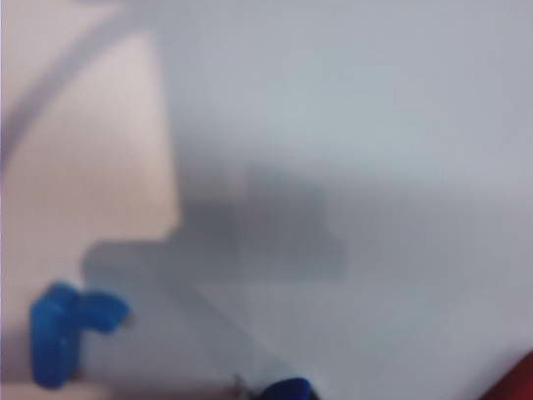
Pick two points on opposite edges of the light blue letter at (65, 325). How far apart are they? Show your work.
Actual span ≈ 2.0 cm
Endpoints: (30, 364), (98, 290)
Span in the image = sqrt((98 - 30)^2 + (364 - 290)^2) = 100 px
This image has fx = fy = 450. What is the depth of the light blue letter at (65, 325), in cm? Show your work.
Distance = focal length * actual span / span in the image = 450 * 2.0 / 100 = 9.0 cm
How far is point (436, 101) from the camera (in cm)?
7.2
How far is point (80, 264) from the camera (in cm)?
8.3
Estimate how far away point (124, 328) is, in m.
0.089
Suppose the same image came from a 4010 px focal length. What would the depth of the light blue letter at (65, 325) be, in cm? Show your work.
Distance = focal length * actual span / span in the image = 4010 * 2.0 / 100 = 80.2 cm
